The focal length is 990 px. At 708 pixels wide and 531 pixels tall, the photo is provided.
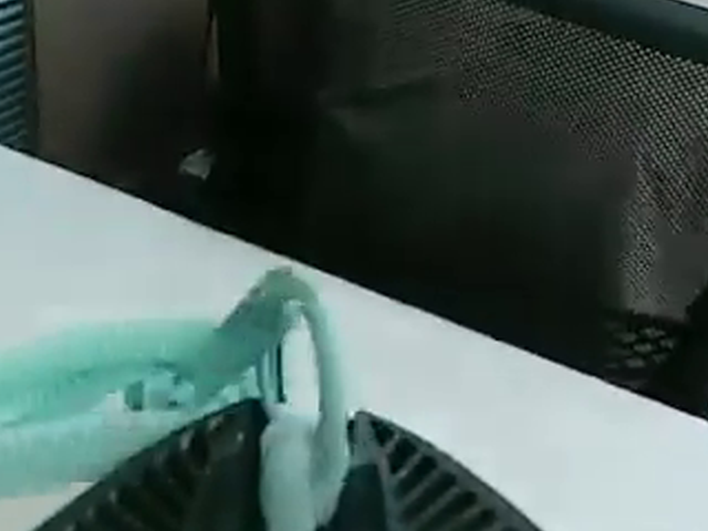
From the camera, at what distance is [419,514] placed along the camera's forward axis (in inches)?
4.39

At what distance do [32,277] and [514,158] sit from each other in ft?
1.159

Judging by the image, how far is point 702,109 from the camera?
0.633 meters

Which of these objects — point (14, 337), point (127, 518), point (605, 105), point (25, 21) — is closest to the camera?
point (127, 518)

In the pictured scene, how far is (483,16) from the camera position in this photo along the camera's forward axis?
0.652m

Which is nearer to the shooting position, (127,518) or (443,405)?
(127,518)

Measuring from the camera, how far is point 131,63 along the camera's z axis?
4.555 ft

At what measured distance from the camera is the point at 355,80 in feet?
2.380

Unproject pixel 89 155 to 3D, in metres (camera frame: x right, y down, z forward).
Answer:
(-0.377, -0.156, 1.420)

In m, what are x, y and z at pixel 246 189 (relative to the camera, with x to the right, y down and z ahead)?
(-0.090, -0.064, 0.839)

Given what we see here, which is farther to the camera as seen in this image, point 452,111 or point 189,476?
point 452,111

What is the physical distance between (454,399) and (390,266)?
12.90 inches

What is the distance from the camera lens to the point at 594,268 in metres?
0.733

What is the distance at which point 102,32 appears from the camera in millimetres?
1309

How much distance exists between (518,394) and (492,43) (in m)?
0.264

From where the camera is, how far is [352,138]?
0.752m

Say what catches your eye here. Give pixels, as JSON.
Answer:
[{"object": "black mesh chair", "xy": [563, 160]}]

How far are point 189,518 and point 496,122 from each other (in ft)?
1.990
